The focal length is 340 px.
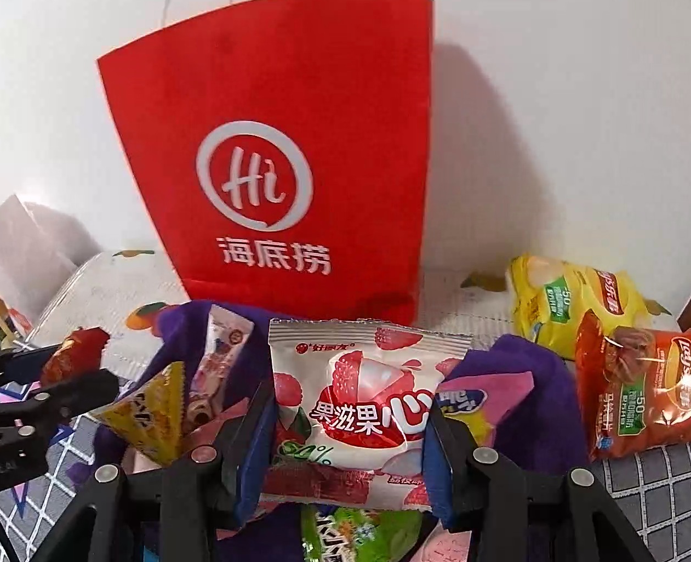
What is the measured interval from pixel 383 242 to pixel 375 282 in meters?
0.038

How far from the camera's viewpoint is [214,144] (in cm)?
19.6

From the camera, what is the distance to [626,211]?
27.9 cm

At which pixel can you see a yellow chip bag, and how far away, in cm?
(567, 305), 25.2 cm

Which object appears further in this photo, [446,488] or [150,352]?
[150,352]

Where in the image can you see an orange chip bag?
(651, 392)

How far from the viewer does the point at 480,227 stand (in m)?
0.340

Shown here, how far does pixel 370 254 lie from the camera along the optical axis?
236 millimetres

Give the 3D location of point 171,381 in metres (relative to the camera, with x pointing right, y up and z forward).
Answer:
(-0.111, -0.062, 0.187)

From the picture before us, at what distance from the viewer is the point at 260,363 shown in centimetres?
27.4

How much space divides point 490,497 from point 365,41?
7.57 inches

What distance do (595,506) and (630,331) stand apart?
237mm

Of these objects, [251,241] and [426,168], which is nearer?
[426,168]

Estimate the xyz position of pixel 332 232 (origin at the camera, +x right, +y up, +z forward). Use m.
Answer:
(-0.009, 0.033, 0.228)

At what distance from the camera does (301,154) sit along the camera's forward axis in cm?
19.3

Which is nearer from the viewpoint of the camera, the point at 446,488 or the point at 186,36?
the point at 446,488

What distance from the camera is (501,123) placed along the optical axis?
26.5 cm

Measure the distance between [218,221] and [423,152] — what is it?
0.517ft

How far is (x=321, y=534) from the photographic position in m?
0.155
